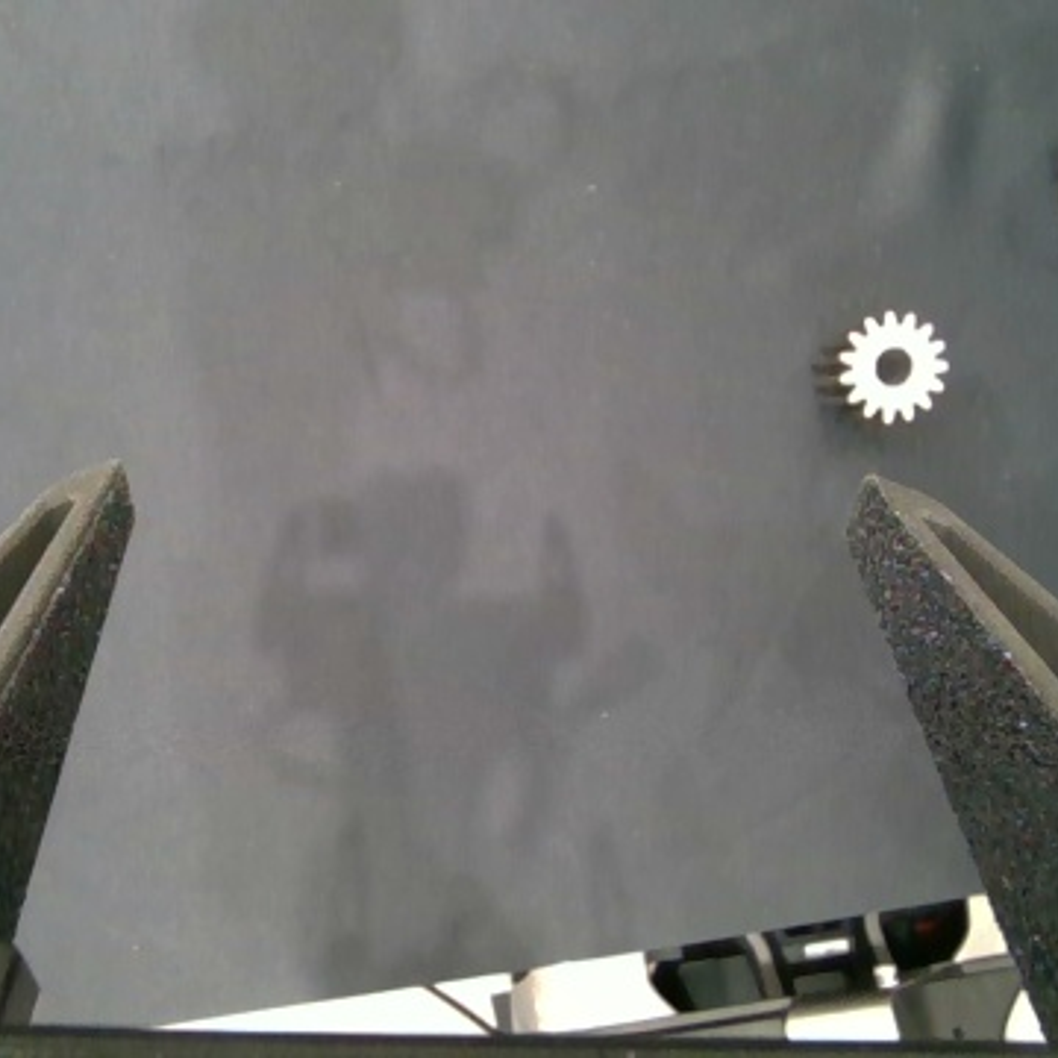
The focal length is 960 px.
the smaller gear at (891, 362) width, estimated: 3.8 cm
